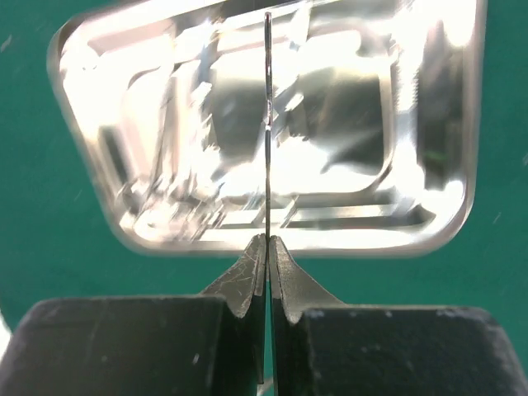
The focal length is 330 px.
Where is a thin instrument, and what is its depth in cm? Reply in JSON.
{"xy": [268, 124], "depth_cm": 19.2}
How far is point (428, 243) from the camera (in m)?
0.19
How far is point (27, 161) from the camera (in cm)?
26.7
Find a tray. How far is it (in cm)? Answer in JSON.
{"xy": [429, 124], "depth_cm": 16.7}
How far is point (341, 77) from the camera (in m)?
0.17
